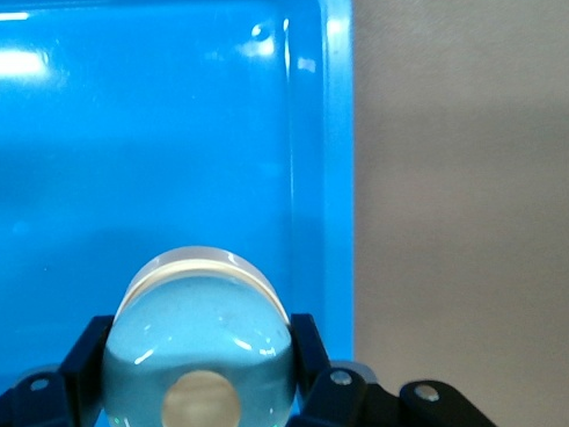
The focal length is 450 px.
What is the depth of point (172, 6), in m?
0.214
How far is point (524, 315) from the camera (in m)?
0.250
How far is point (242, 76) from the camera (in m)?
0.221
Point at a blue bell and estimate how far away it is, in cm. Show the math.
Location: (199, 354)
Endpoints: (104, 346), (292, 346)
Span in the image = 292 − 104 = 188 px
Physical span ≈ 5.4 cm
Depth = focal length × physical span ÷ span in the image = 450 × 5.4 ÷ 188 = 12.9 cm
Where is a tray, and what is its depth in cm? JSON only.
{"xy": [335, 122], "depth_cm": 19.8}
